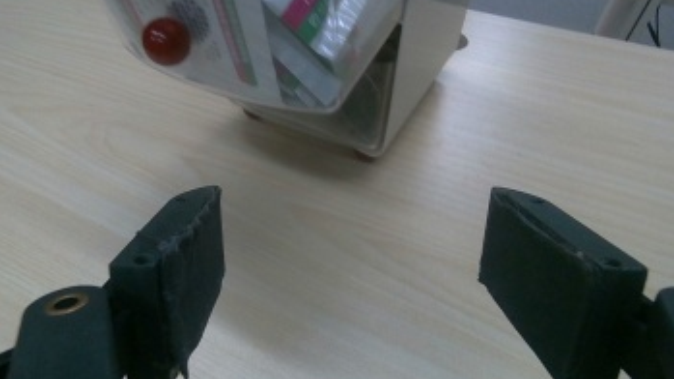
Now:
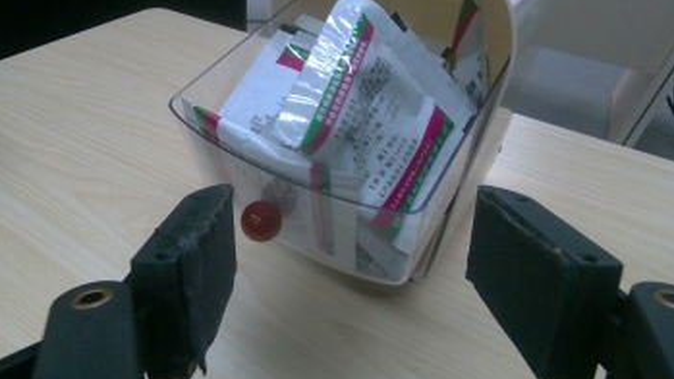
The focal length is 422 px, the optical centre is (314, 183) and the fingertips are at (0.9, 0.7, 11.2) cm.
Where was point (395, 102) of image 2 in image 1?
out of view
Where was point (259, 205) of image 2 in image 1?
[162, 22]
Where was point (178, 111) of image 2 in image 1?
out of view
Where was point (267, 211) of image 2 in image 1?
[171, 29]
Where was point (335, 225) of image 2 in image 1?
[245, 31]
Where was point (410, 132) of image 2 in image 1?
out of view
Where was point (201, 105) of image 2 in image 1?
out of view
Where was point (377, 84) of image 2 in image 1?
out of view
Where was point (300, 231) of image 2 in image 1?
[213, 55]
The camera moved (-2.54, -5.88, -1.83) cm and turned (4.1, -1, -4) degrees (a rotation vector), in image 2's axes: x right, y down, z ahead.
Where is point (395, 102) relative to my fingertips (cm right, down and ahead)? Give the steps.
Same point in image 1: out of view, so can't triangulate
Depth ~ 16.0 cm
Right of the camera = (x - centre x) * depth / focal length = (395 - 314) * 16.0 / 422 = 3.1 cm
Down from the camera = (y - centre y) * depth / focal length = (102 - 183) * 16.0 / 422 = -3.1 cm
Offset = (right, down, depth) - fingertips = (3.1, -3.1, 16.0) - (0.9, 0.7, 11.2) = (2.2, -3.8, 4.8) cm
Between the fingers? no
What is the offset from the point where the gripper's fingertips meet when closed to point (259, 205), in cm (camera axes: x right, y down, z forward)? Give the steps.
Same point in image 1: (162, 22)
Lens distortion: small
With the camera's turn undone = (162, 22) rotated by (-4.1, 1, 4) degrees = (184, 47)
Disparity in y = 47 - 205 = -158 px
Pixels from centre = 47 - 183 = -136 px
Depth = (focal length * move down - pixels from centre * move ahead) / disparity = (422 * (-5.88) - (-136) * (-1.83)) / (-158) = (-2481.36 - 248.88) / (-158) = -2730.24 / (-158) = 17.3 cm
Right of the camera = (x - centre x) * depth / focal length = (259 - 314) * 17.3 / 422 = -2.3 cm
Down from the camera = (y - centre y) * depth / focal length = (205 - 183) * 17.3 / 422 = 0.9 cm
Offset = (right, down, depth) - fingertips = (-2.3, 0.9, 17.3) - (0.9, 0.7, 11.2) = (-3.2, 0.2, 6.1) cm
Between the fingers? no
